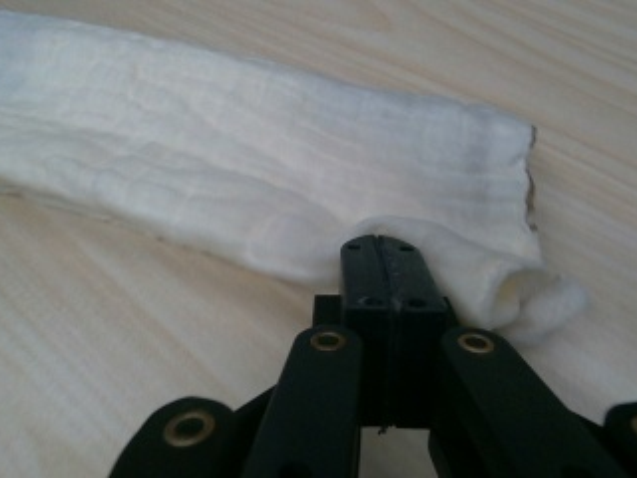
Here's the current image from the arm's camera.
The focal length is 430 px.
Which one is closer to the lens, the surface at <436, 128> or the surface at <456, 359>, in this image?
[a] the surface at <436, 128> [b] the surface at <456, 359>
b
How much distance separates the camera from the surface at <580, 214>?
[a] 0.461 m [b] 0.239 m [c] 0.124 m
c
Work out how far the surface at <534, 295> is from the camera's viewpoint.
[a] 0.060 m [b] 0.092 m [c] 0.140 m
b
how far away is the surface at <90, 369> from the camera in this shot
[a] 0.119 m [b] 0.226 m
a
the depth at the surface at <148, 283>?
[a] 0.263 m [b] 0.062 m [c] 0.128 m
c
Camera distance of the surface at <289, 188>?
[a] 0.120 m [b] 0.214 m
a
Next, the distance between the surface at <90, 369> and the surface at <436, 128>.
[a] 0.114 m [b] 0.201 m
a
